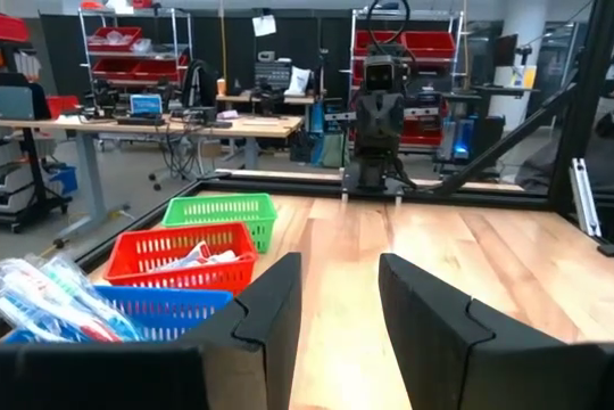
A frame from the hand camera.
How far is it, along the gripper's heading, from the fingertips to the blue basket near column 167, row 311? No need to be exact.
7 inches
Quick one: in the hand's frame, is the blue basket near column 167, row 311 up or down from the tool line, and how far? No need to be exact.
down 6 inches
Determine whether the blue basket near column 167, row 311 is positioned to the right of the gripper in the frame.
no
